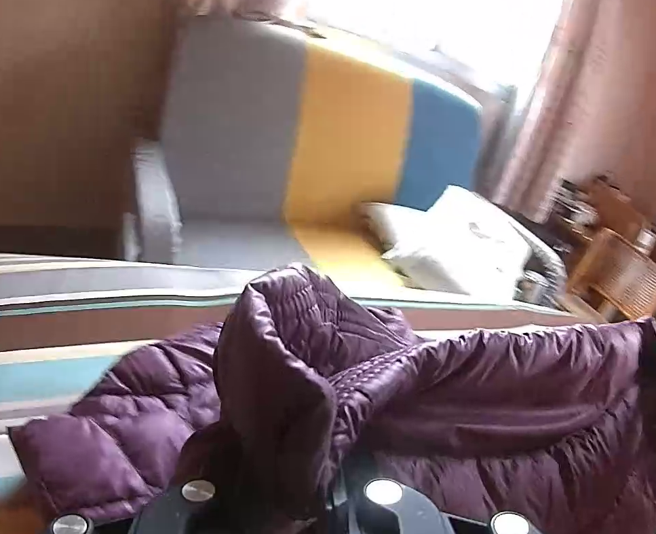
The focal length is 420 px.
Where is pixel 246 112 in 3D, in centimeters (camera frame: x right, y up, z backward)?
(-20.5, 41.0, -102.7)

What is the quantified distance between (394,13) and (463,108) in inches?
18.37

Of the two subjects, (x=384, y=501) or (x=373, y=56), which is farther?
(x=373, y=56)

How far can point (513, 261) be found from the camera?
1102 millimetres

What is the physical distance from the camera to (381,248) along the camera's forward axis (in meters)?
1.200

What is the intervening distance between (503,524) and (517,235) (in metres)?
1.268

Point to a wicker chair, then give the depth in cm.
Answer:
[623, 268], 151.0 cm

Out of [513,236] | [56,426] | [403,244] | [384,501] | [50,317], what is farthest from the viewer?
[513,236]

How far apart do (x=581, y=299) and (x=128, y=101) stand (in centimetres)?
194.2

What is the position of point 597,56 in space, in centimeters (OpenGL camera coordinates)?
(124.2, 97.6, -141.2)

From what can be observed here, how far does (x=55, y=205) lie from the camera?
118.9cm

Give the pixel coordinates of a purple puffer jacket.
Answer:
(488, 399)

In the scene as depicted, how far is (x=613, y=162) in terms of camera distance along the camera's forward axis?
2160mm

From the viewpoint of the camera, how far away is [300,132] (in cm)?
111.5

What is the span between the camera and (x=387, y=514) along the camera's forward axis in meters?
0.067

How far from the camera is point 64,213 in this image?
1217 mm

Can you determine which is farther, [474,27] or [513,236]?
[474,27]

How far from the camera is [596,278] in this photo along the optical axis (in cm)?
161.4

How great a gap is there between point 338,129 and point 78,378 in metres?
1.038
